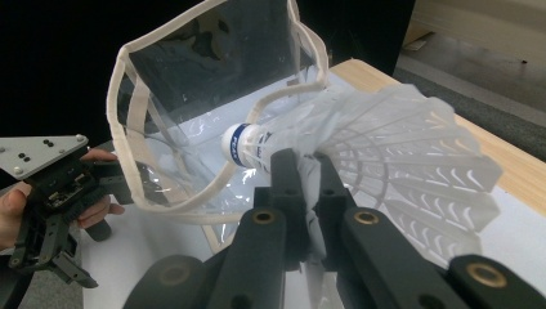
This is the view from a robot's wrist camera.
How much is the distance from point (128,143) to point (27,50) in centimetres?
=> 111.6 cm
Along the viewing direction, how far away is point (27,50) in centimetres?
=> 99.3 cm
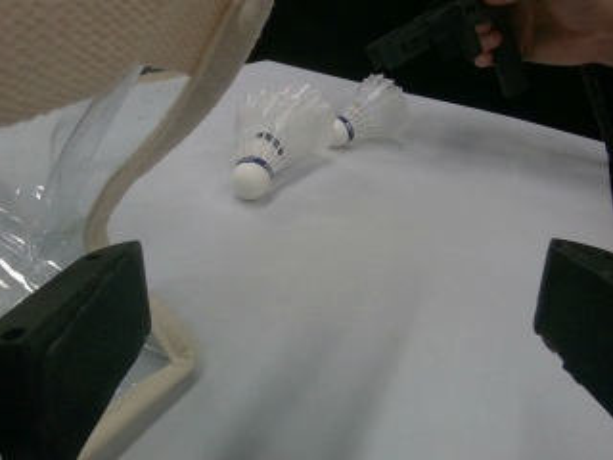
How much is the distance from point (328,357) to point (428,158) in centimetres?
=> 27.0 cm
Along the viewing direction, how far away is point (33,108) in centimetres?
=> 6.8 cm
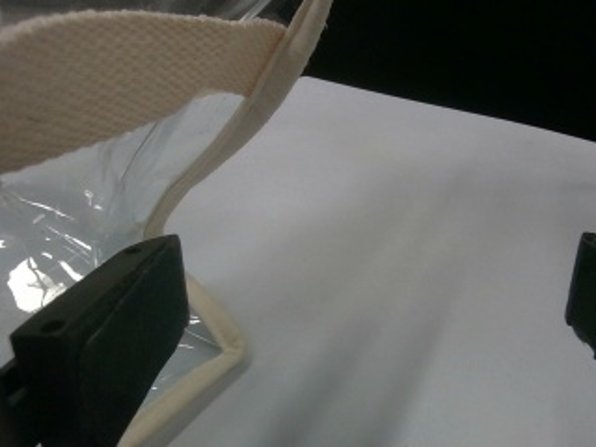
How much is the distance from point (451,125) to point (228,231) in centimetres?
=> 38.5 cm
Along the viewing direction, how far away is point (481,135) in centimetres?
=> 49.9 cm
